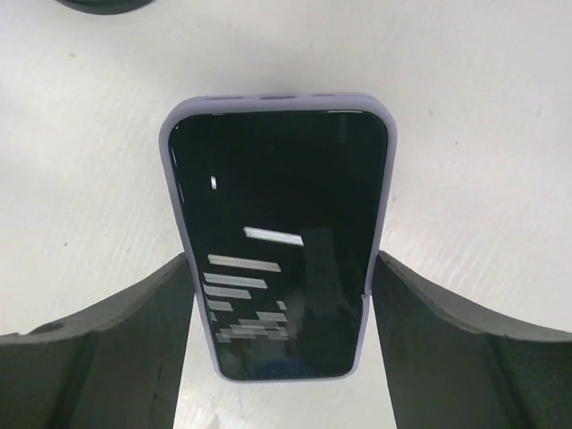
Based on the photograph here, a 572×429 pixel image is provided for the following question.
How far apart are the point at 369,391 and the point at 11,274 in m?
0.24

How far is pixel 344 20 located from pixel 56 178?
0.648ft

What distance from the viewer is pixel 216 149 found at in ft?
0.36

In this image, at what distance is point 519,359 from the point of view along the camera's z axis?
0.173ft

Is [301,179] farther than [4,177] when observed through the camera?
No

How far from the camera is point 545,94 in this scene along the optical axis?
206 mm

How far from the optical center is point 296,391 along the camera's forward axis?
23.0cm

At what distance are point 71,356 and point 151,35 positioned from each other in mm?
198

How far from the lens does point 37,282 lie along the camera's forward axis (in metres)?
0.22

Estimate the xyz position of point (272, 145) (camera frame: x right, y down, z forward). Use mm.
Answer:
(-4, -22, 110)

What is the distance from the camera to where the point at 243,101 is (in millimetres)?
107

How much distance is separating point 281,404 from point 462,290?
140 mm

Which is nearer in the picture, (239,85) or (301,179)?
(301,179)

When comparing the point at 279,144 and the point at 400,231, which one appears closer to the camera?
the point at 279,144

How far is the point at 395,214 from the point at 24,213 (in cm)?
23.1

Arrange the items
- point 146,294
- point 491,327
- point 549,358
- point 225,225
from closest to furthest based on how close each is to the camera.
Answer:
point 549,358 → point 491,327 → point 146,294 → point 225,225

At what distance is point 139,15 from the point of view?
0.20m

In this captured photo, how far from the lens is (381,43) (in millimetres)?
204

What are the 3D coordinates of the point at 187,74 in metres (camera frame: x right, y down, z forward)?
(-0.058, -0.082, 0.207)

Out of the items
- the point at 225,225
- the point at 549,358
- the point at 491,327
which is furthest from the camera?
the point at 225,225

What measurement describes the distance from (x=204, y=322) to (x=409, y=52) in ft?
0.61

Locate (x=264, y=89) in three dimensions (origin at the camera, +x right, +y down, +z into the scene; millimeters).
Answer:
(-13, -74, 208)

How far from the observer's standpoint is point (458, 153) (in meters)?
0.21
